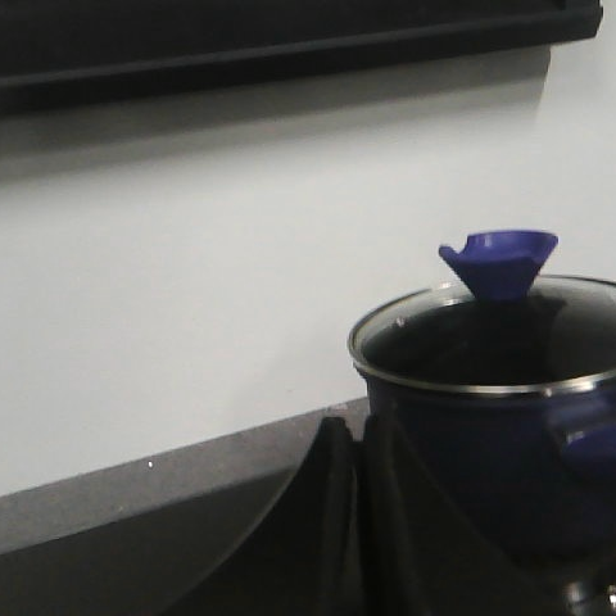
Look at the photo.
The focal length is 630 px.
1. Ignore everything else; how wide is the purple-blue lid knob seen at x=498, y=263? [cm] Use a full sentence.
From the image, the width of the purple-blue lid knob seen at x=498, y=263 is estimated at 4.8 centimeters.
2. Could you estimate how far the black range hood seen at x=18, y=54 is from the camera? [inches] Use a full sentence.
The black range hood seen at x=18, y=54 sits 16.5 inches from the camera.
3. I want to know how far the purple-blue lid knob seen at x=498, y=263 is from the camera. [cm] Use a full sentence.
The purple-blue lid knob seen at x=498, y=263 is at a depth of 32.0 centimeters.
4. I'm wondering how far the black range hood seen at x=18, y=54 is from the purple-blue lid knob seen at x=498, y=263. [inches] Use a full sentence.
The black range hood seen at x=18, y=54 lies at a distance from the purple-blue lid knob seen at x=498, y=263 of about 13.4 inches.
